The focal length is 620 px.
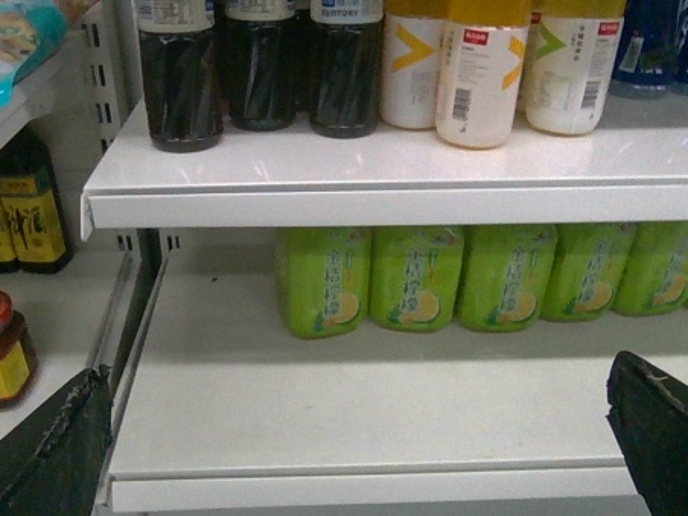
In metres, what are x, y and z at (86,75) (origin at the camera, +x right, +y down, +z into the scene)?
(-0.322, -0.228, 0.737)

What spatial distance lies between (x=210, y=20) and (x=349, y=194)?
0.604ft

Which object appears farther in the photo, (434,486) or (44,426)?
(434,486)

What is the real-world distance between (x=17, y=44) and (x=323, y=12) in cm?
25.8

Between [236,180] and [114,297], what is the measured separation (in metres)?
0.40

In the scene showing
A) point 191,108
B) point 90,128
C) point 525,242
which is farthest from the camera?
point 90,128

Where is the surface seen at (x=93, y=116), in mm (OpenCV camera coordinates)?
(-335, -189, 792)

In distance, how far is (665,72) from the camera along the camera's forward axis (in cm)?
68.3

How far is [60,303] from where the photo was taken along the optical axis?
0.77 meters

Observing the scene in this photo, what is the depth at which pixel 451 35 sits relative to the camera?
0.51 meters

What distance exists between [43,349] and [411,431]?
1.408 ft

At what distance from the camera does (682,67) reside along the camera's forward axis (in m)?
0.70

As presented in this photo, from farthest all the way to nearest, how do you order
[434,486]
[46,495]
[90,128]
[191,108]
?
[90,128], [434,486], [191,108], [46,495]

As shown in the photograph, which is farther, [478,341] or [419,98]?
[478,341]

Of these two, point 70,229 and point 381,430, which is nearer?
point 381,430

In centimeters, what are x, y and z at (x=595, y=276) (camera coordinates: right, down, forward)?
(28.9, 2.1, 73.1)

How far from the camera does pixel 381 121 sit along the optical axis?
1.987ft

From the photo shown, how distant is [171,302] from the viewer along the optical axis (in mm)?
785

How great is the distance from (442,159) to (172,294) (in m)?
0.43

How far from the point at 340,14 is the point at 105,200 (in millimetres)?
244

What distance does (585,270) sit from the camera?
72.5cm

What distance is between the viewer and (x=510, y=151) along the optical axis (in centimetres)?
54.7

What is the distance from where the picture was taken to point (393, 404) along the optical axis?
648 millimetres
